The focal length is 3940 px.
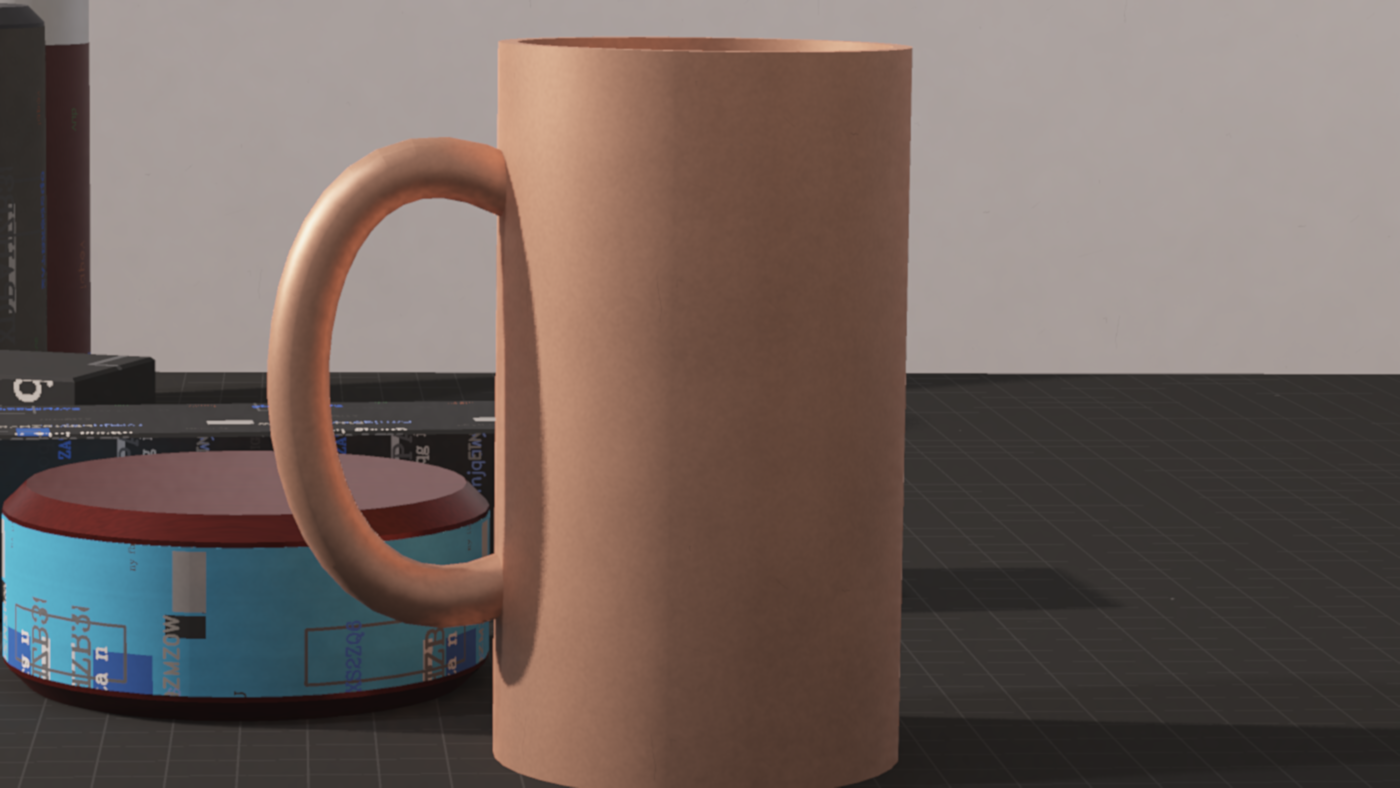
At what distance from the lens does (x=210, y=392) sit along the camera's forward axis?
1099 mm

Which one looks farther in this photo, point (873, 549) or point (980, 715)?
point (980, 715)

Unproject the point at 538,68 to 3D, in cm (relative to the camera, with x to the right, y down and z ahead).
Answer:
(-2.5, -5.0, 60.6)

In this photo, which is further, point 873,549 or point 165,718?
point 165,718

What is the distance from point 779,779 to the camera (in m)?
0.610

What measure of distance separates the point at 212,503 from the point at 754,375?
0.114 metres

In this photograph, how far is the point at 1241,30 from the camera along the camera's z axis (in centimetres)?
301.5

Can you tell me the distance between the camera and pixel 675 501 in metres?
0.602

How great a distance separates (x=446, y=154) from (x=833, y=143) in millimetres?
62

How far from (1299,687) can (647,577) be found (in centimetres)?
15.2

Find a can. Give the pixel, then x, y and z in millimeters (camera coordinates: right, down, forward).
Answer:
(224, 589), at (-79, 32, 652)

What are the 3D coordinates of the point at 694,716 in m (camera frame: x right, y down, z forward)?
(-0.001, 0.050, 0.606)

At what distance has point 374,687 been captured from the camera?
662 millimetres

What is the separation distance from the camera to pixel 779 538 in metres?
0.605

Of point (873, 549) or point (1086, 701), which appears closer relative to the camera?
point (873, 549)

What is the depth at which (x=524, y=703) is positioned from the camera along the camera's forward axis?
2.035ft

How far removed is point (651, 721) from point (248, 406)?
20.5cm

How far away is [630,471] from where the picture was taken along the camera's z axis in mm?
603
